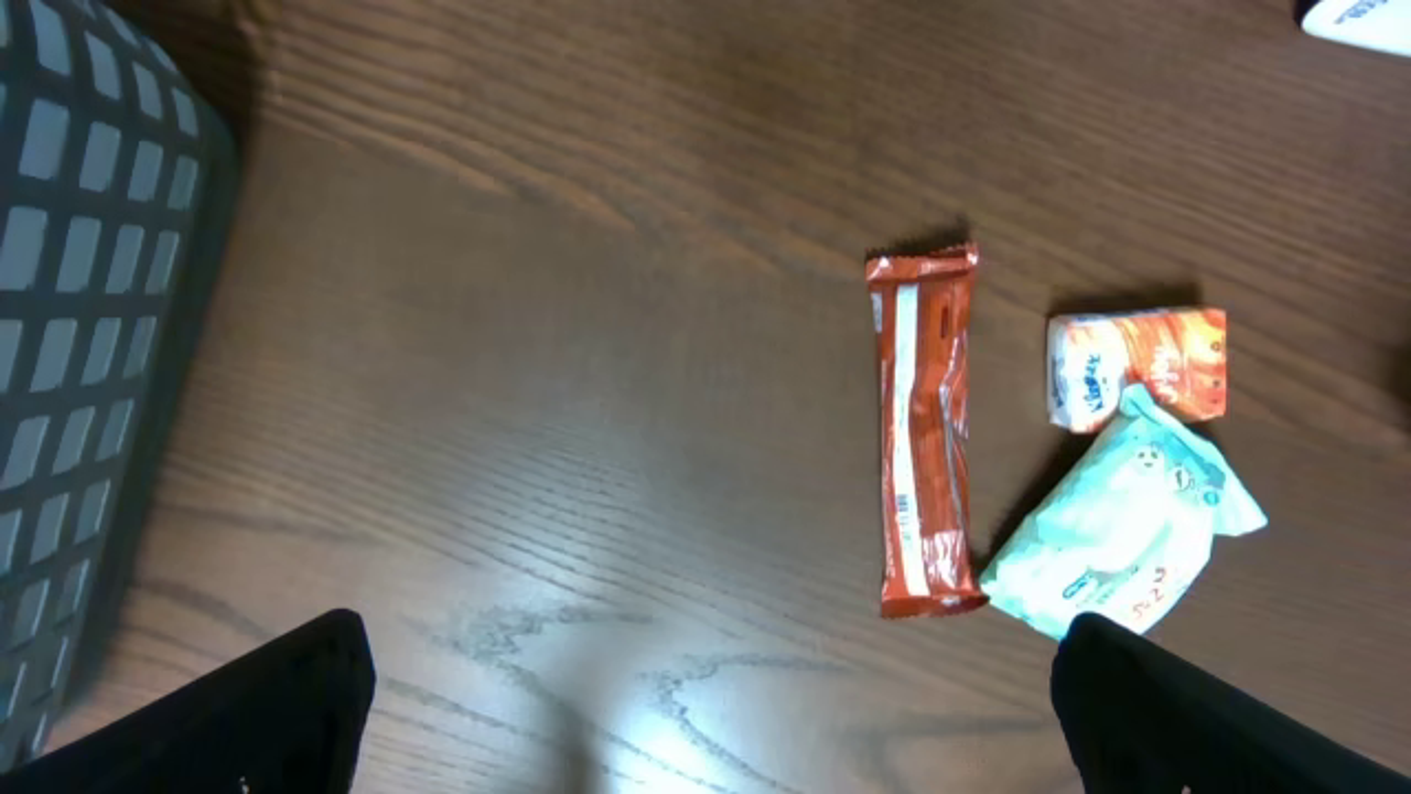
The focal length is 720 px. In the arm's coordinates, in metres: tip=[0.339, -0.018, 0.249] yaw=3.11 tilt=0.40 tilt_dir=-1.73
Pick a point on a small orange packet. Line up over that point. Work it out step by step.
Small orange packet: at (1158, 349)
Spot straight below the gripper: (680, 434)
Gap right in the picture ≈ 0.219 m
Gap up in the picture ≈ 0.044 m
Picture right, in the arm's axes = (cos(yaw), sin(yaw)) = (cos(3.11), sin(3.11)) = (-1.000, 0.032)
Picture up, in the arm's axes = (-sin(yaw), cos(yaw)) = (-0.032, -1.000)
Move = gap right × picture right + gap up × picture up = 0.219 × (-1.000, 0.032) + 0.044 × (-0.032, -1.000) = (-0.220, -0.037) m
Target = tip + move = (0.339, -0.018) + (-0.220, -0.037) = (0.119, -0.055) m
Length of the move = √((-0.220)² + (-0.037)²) = 0.223 m
Lined up before the move (within 0.02 m)? 0.223 ≥ 0.02, so no
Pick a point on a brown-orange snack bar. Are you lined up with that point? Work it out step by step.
Brown-orange snack bar: at (918, 285)
Spot straight below the gripper: (680, 434)
Gap right in the picture ≈ 0.111 m
Gap up in the picture ≈ 0.073 m
Picture right, in the arm's axes = (cos(yaw), sin(yaw)) = (cos(3.11), sin(3.11)) = (-1.000, 0.032)
Picture up, in the arm's axes = (-sin(yaw), cos(yaw)) = (-0.032, -1.000)
Move = gap right × picture right + gap up × picture up = 0.111 × (-1.000, 0.032) + 0.073 × (-0.032, -1.000) = (-0.113, -0.069) m
Target = tip + move = (0.339, -0.018) + (-0.113, -0.069) = (0.226, -0.087) m
Length of the move = √((-0.113)² + (-0.069)²) = 0.132 m
Lined up (within 0.02 m)? 0.132 ≥ 0.02, so no
